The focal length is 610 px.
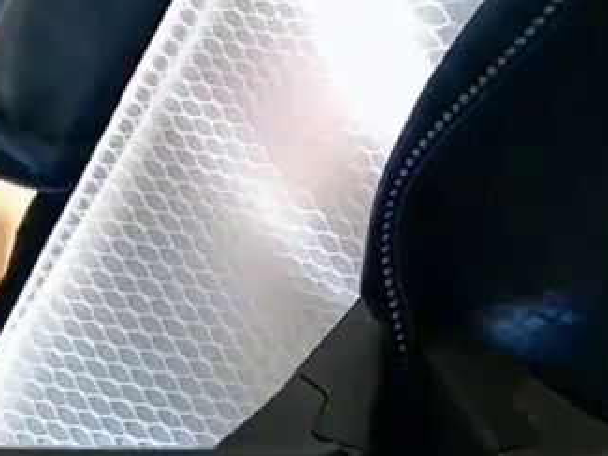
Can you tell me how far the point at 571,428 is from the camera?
6.0 cm

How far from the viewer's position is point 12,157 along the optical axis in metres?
0.23

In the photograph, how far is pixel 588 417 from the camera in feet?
0.21

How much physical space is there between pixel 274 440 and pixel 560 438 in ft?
0.09

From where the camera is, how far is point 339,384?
0.07 meters

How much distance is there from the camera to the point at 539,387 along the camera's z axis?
0.229ft

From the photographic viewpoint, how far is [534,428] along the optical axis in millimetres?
60

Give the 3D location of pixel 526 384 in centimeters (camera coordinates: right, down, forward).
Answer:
(2.7, 1.9, 7.1)

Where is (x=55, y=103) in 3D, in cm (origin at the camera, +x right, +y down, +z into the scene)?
(-9.2, -4.6, 22.9)

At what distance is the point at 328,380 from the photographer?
0.236 ft

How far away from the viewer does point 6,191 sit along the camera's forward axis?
1.341 ft

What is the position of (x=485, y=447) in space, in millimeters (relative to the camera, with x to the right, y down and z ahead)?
(18, 22, 61)

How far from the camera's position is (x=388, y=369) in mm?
82
